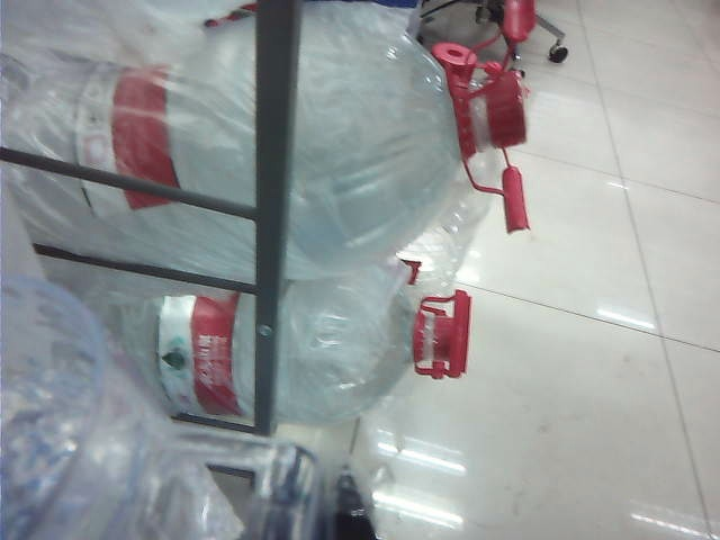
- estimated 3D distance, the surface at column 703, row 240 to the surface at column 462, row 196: 116 centimeters
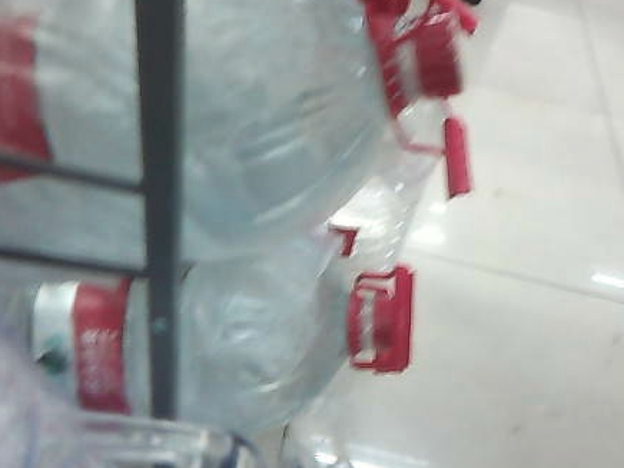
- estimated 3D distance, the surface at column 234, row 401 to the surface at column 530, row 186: 86 centimeters
